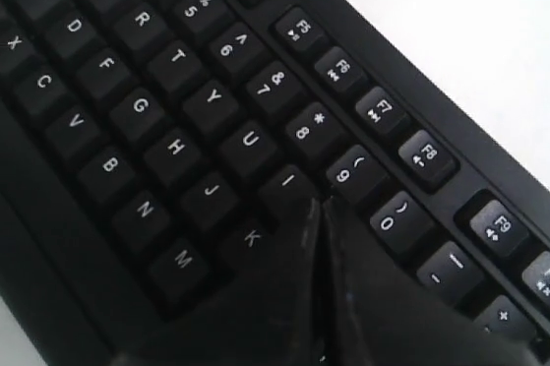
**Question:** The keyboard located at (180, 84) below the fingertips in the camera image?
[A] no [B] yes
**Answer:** A

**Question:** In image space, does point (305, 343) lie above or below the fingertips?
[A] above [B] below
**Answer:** B

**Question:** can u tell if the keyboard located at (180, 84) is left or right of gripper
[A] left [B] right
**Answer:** A

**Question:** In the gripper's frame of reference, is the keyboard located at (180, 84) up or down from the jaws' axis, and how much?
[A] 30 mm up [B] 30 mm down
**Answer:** A

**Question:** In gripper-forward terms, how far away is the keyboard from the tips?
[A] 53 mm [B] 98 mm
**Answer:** A

